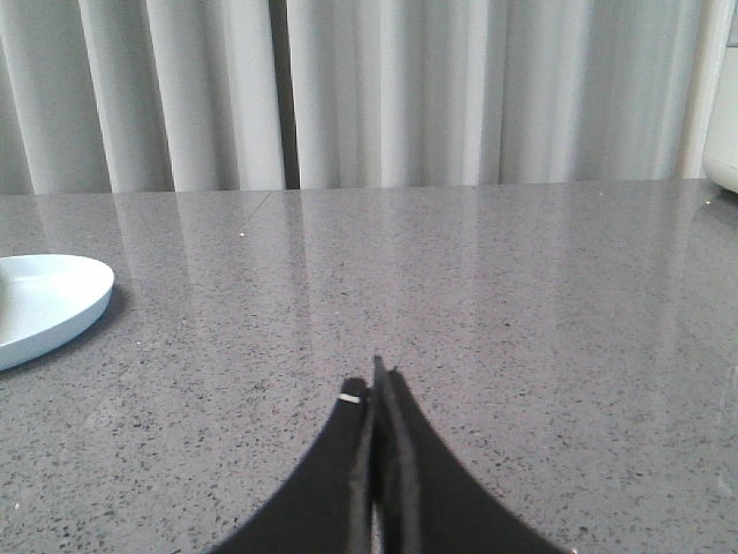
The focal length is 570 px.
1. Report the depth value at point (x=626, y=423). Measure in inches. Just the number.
11.1
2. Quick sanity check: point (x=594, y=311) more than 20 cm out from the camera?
Yes
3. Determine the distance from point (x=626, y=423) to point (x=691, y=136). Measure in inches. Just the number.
24.0
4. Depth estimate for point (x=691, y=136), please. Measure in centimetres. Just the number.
75.2
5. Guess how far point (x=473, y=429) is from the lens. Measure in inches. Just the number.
11.0
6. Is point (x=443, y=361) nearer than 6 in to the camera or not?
No
